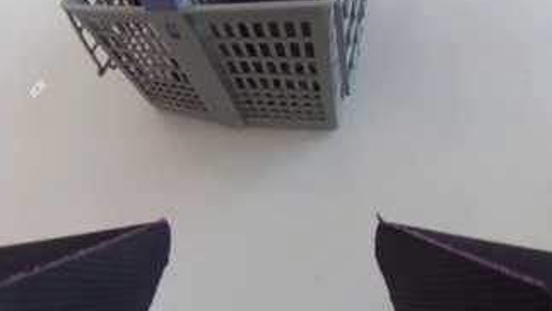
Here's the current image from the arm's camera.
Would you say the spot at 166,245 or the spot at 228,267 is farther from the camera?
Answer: spot at 228,267
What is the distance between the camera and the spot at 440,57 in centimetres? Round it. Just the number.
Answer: 26
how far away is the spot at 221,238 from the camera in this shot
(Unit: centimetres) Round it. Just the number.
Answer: 24
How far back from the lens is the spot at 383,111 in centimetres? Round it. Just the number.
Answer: 25
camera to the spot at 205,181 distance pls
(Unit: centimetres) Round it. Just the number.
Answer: 25
